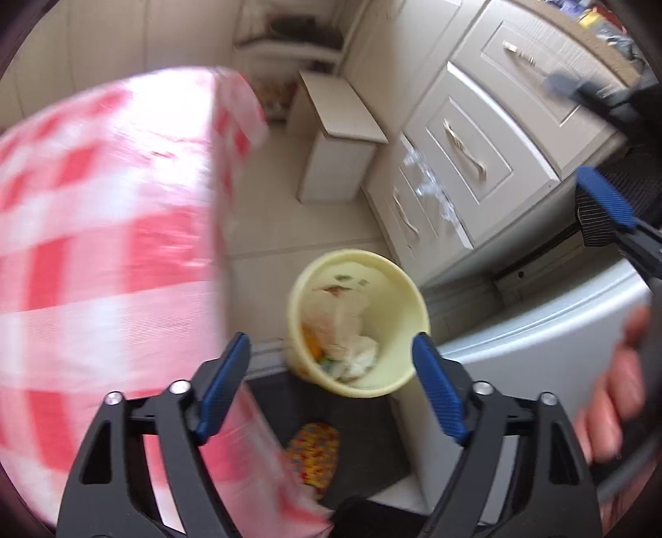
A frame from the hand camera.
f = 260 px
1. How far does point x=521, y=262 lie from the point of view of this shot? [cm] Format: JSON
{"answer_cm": 75.0}
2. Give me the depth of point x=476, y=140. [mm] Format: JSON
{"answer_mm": 362}
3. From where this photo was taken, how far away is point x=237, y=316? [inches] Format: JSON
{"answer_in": 21.1}
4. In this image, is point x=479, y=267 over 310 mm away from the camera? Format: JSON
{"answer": true}
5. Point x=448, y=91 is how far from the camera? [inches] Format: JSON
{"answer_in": 15.0}
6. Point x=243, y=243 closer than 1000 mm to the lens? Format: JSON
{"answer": true}
